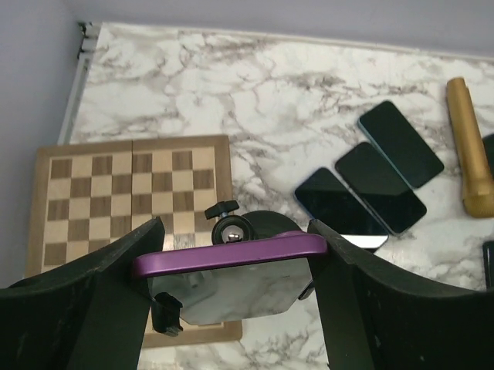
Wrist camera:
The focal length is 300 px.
Input: Toward which side of the frame must the gold microphone be moved to get to the phone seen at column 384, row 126? Select left or right.
A. right B. left
Output: B.
Input: Moving the phone toward the gold microphone: up or down, as seen in the picture?
A. down B. up
Output: A.
